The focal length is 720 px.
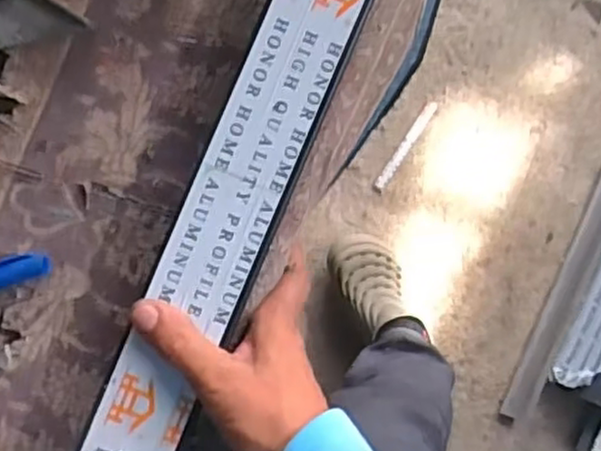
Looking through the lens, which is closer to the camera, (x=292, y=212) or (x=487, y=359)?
(x=292, y=212)

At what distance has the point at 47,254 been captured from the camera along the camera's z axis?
452 mm

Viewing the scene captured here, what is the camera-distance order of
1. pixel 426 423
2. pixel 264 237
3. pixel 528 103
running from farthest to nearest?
pixel 528 103, pixel 426 423, pixel 264 237

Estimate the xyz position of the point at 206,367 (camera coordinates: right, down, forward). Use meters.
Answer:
(-0.052, 0.079, 0.409)

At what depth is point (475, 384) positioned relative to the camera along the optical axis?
4.044 ft

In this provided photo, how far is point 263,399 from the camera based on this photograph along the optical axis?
40.9 cm

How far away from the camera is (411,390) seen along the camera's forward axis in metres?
0.82

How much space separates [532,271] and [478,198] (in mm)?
158

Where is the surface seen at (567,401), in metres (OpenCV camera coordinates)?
(0.458, 0.302, 1.213)

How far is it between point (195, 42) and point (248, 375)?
20.5cm

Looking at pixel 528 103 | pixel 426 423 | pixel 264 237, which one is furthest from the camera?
pixel 528 103

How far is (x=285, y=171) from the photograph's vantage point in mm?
428

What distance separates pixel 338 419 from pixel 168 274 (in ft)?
0.43

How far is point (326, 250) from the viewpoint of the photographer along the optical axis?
1.19m

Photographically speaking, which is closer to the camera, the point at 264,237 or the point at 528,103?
the point at 264,237

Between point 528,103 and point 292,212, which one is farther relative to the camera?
point 528,103

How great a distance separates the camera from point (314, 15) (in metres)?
0.43

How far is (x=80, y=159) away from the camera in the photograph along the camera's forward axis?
0.46 m

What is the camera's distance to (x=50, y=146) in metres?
0.46

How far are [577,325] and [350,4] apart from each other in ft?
3.12

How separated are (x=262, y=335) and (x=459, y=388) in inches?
34.20

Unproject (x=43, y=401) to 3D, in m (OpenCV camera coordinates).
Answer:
(-0.157, 0.108, 0.459)

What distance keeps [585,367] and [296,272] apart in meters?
0.89
